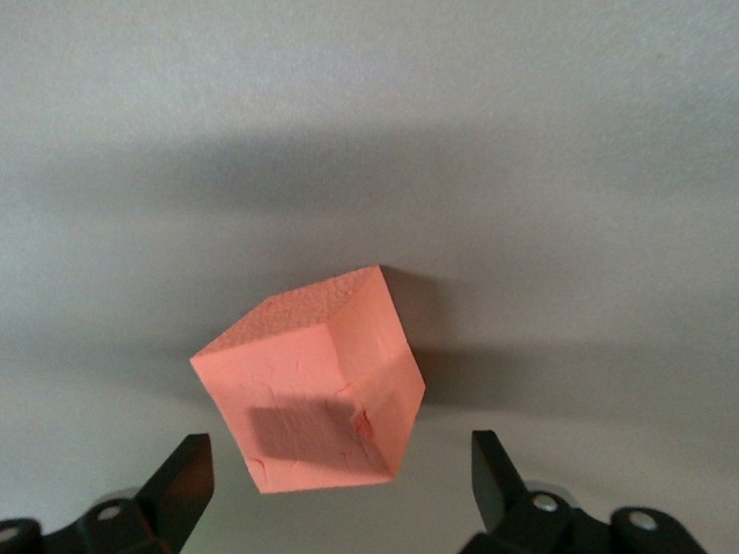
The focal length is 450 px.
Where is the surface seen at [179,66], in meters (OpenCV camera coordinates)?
(-0.086, -0.094, 0.197)

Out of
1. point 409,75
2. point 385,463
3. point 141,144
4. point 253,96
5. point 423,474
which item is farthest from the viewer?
point 423,474

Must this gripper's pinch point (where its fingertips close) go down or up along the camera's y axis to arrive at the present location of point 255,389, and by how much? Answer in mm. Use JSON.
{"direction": "up", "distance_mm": 22}

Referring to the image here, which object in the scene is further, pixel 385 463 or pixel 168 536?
pixel 385 463

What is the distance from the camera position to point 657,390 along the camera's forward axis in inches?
7.38

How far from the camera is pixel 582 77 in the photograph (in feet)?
0.510

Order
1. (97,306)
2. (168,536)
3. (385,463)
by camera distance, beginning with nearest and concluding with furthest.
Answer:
(168,536) < (385,463) < (97,306)

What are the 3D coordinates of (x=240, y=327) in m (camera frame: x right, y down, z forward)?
(-0.051, 0.019, 0.173)

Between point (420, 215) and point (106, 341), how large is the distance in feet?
0.695

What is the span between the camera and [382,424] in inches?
6.01

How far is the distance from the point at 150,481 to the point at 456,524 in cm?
18.6

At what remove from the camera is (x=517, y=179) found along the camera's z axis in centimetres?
17.4

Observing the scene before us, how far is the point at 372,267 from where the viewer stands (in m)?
0.196

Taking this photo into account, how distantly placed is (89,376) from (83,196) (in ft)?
0.405

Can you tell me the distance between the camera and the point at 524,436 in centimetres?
21.4

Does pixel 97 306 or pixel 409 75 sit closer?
pixel 409 75

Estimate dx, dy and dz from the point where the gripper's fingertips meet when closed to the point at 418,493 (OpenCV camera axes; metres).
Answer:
(0.036, 0.060, 0.083)

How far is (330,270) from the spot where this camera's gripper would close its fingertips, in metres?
0.080

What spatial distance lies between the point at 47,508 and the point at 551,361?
1.363ft

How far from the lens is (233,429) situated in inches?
6.28

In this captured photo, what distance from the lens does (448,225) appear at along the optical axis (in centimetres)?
18.9

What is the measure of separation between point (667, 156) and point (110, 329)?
29.5 centimetres

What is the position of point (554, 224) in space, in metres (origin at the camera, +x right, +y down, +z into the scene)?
(0.072, -0.021, 0.176)

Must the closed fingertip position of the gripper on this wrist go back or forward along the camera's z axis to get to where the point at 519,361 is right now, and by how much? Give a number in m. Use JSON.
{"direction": "forward", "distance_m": 0.038}

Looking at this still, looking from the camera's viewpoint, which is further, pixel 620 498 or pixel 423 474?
pixel 423 474

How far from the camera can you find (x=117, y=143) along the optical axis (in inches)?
8.65

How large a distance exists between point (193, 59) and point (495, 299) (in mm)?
169
